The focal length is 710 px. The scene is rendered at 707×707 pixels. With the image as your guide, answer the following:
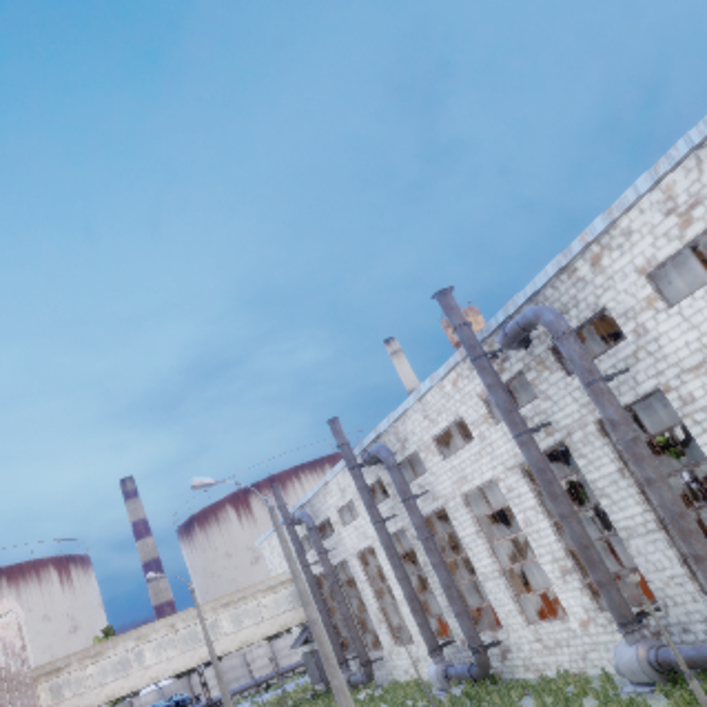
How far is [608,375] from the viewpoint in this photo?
842 inches

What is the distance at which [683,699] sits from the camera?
19.9 m

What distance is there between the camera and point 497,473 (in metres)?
28.4

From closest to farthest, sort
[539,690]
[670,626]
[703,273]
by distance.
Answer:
[703,273] < [670,626] < [539,690]

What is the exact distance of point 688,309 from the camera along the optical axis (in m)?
19.5

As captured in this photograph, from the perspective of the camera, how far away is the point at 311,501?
46.6 m

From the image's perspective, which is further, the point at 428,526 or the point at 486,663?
the point at 428,526

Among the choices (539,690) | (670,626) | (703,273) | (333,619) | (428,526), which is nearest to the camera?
(703,273)

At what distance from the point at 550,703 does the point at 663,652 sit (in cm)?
418

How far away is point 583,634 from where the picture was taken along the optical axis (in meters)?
26.8

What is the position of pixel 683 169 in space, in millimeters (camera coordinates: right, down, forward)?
(7588, -4492, 18369)

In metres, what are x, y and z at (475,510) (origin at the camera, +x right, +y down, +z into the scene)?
(4.64, 6.35, 31.74)

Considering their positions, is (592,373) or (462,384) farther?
(462,384)

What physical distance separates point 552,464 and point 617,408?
33.5 meters

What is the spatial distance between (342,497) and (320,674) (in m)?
16.8

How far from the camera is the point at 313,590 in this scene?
155 feet

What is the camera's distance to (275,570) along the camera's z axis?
5779 cm

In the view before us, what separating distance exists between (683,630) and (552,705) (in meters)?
4.57

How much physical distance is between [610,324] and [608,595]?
41.7 ft

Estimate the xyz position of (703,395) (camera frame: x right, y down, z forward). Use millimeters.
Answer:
(8411, 897, 19933)

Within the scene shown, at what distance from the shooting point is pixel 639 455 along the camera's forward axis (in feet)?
67.8

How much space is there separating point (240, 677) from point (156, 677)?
2564 cm

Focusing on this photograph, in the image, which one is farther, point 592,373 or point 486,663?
point 486,663
